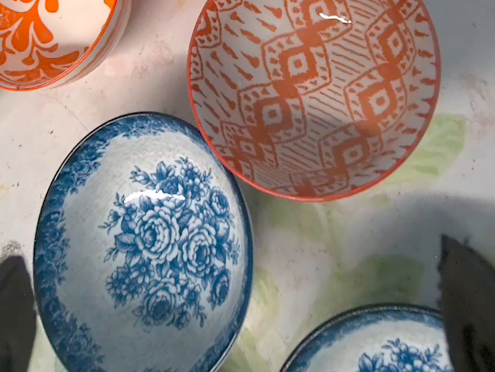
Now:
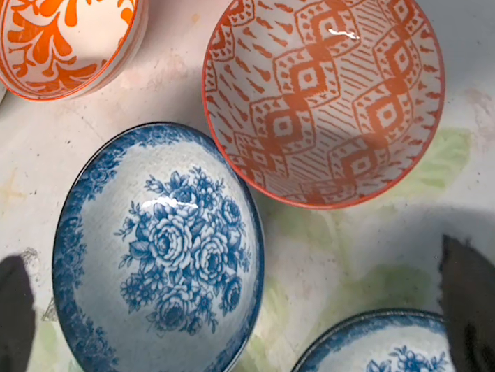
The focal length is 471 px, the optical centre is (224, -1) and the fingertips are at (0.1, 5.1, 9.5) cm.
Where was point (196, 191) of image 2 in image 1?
[183, 181]
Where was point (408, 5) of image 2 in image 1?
out of view
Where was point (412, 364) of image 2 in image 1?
[406, 356]
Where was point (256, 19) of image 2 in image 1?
[244, 3]
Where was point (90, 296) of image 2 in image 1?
[73, 291]
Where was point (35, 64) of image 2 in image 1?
[15, 52]
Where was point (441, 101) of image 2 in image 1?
[436, 88]
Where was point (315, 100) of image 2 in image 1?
[305, 86]
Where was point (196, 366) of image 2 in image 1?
[183, 363]
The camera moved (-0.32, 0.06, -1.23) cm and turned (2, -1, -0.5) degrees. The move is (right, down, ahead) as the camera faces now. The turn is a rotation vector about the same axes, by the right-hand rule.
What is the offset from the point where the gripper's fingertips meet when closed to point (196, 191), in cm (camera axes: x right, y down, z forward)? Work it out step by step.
In image 1: (183, 181)
Lens distortion: small
Corrected for the turn = (183, 181) rotated by (-2, 1, 0.5) degrees = (189, 200)
Disparity in y = 200 − 191 = 9 px, too small to triangulate
Depth by eye ≈ 27.8 cm
Right of the camera ≈ -1.6 cm
Down from the camera ≈ 10.5 cm
From the fingertips = (right, down, depth) − fingertips = (-1.6, 10.5, 27.8) − (0.1, 5.1, 9.5) = (-1.7, 5.4, 18.3) cm
Between the fingers? no
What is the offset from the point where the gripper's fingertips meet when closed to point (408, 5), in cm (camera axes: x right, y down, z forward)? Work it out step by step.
In image 1: out of view, so can't triangulate
Depth by eye ≈ 23.4 cm
Right of the camera = (x − centre x) × depth / focal length = (408 − 224) × 23.4 / 471 = 9.1 cm
Down from the camera = (y − centre y) × depth / focal length = (5 − (-1)) × 23.4 / 471 = 0.3 cm
From the fingertips = (right, down, depth) − fingertips = (9.1, 0.3, 23.4) − (0.1, 5.1, 9.5) = (9.0, -4.8, 13.9) cm
Between the fingers? no
